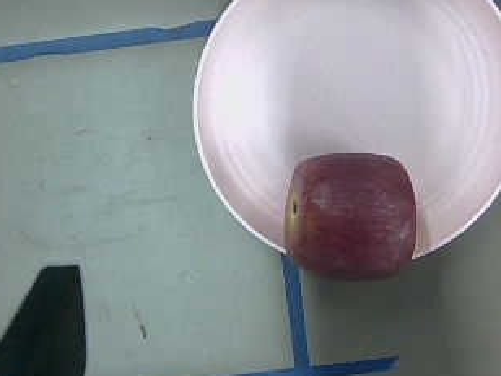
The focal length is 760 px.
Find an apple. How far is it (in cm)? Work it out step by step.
Pixel: (353, 214)
Edge pixels: (285, 217), (417, 217)
Span in pixels = 417 - 285 = 132 px
True span: about 7.2 cm
Distance from the camera = focal length * true span / span in pixels = 760 * 7.2 / 132 = 41.5 cm
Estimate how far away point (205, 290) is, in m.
0.49
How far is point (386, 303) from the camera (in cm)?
49.7
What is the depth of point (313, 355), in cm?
50.4
